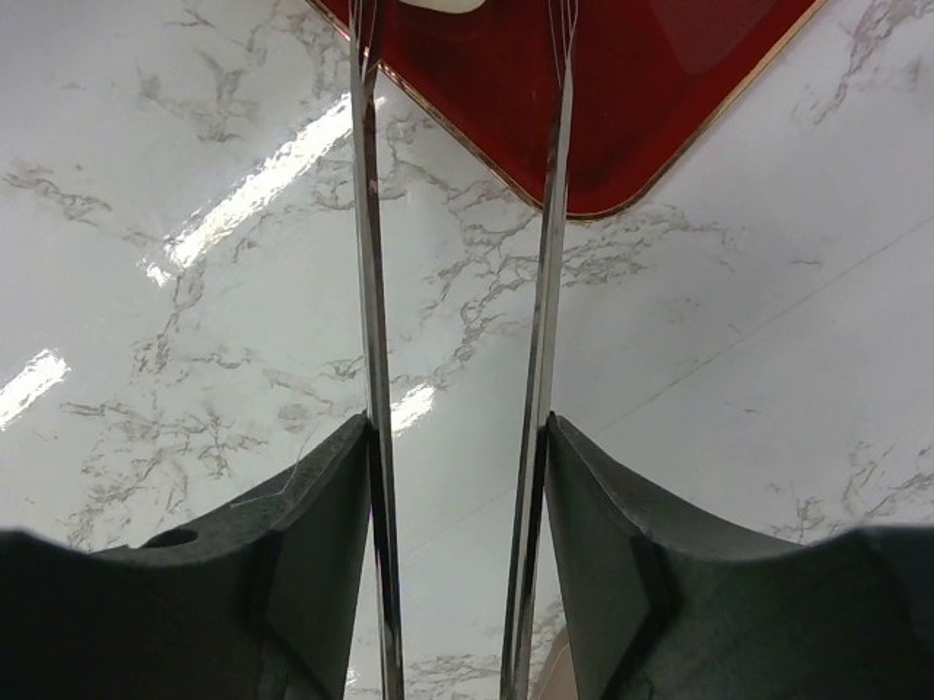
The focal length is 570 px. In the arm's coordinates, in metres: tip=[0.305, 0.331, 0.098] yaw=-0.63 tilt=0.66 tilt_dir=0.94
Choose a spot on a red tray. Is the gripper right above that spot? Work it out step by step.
Red tray: at (663, 64)
Going straight down, the gripper lands at: (458, 361)
Error right in the picture ≈ 0.072 m
Error up in the picture ≈ 0.108 m
Picture right, in the arm's axes = (cos(yaw), sin(yaw)) = (cos(-0.63), sin(-0.63)) = (0.808, -0.589)
Picture up, in the arm's axes = (-sin(yaw), cos(yaw)) = (0.589, 0.808)
Move = error right * picture right + error up * picture up = 0.072 * (0.808, -0.589) + 0.108 * (0.589, 0.808) = (0.122, 0.045) m
New position = tip + move = (0.305, 0.331) + (0.122, 0.045) = (0.427, 0.376) m
Distance to move = sqrt(0.122^2 + 0.045^2) = 0.130 m
Lined up (within 0.02 m)? 0.130 >= 0.02, so no
